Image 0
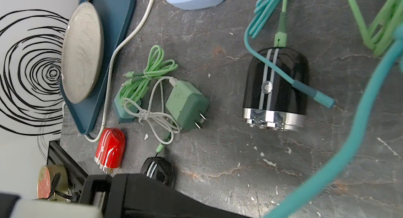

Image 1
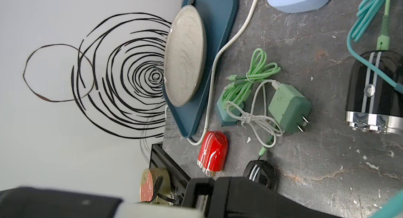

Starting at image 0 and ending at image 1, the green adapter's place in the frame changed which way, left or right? right
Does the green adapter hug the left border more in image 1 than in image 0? no
